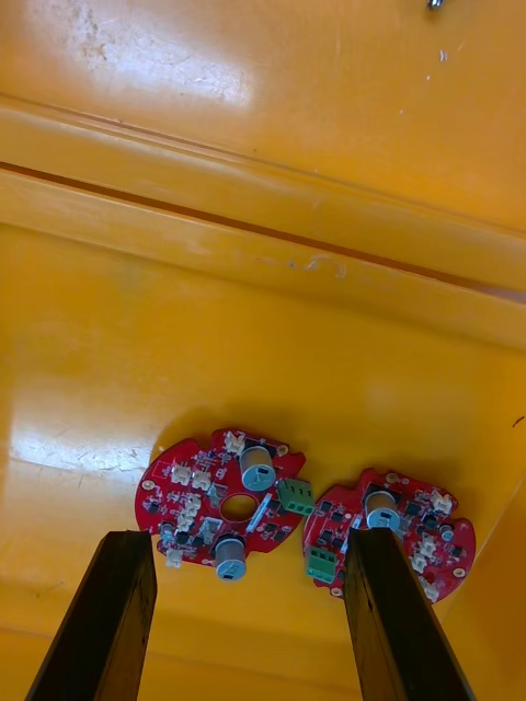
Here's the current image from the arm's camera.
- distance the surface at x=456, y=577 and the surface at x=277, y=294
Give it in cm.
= 18.5
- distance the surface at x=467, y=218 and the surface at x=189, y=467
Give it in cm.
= 17.2
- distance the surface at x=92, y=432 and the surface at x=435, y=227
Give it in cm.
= 18.6
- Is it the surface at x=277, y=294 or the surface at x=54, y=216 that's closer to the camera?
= surface at x=54, y=216
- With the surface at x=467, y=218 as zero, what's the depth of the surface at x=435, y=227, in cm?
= -6.1
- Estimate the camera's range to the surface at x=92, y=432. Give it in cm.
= 22.2
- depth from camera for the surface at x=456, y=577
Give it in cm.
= 23.3
